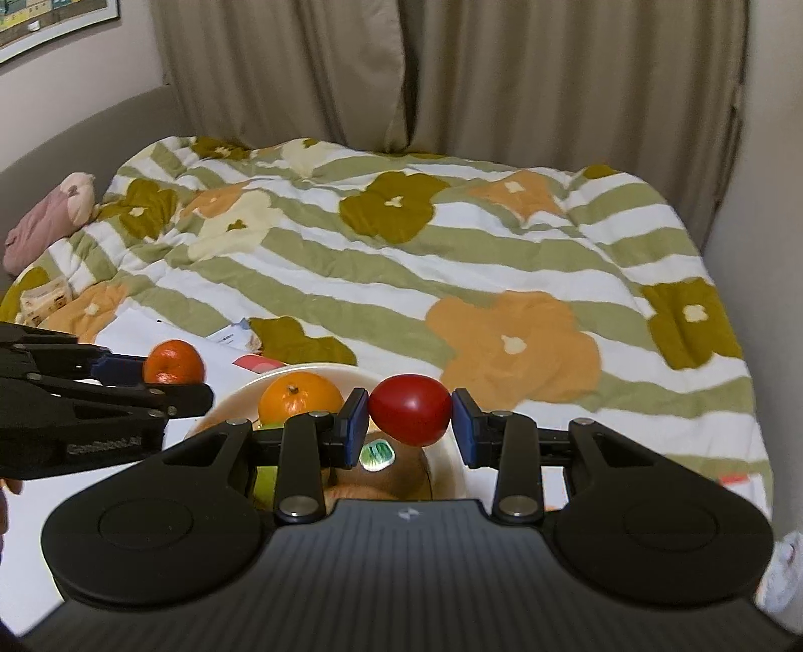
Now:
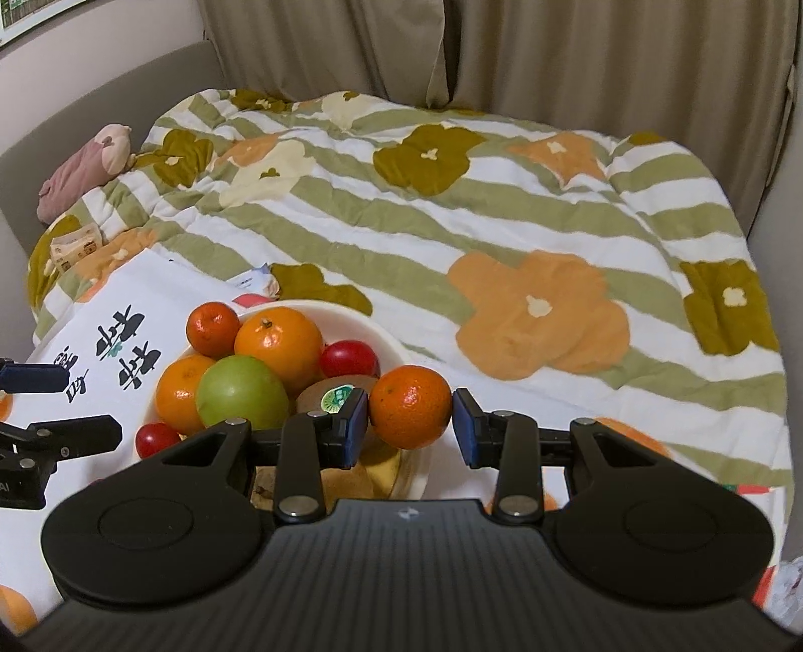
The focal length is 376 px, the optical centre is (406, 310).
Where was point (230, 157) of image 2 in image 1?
[195, 209]
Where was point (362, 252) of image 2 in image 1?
[338, 303]
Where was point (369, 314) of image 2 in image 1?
[356, 364]
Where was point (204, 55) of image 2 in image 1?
[164, 100]
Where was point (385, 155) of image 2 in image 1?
[350, 204]
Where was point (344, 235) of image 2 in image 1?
[318, 287]
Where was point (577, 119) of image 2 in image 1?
[532, 155]
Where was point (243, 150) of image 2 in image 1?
[207, 201]
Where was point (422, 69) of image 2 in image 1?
[381, 115]
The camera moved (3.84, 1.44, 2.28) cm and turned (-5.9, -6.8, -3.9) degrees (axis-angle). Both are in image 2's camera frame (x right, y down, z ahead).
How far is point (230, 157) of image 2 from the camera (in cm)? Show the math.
Same point in image 1: (195, 209)
Lens distortion: too large to triangulate
Depth ~ 90.6 cm
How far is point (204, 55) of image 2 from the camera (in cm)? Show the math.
Same point in image 1: (164, 100)
Lens distortion: too large to triangulate
Depth ~ 113.9 cm
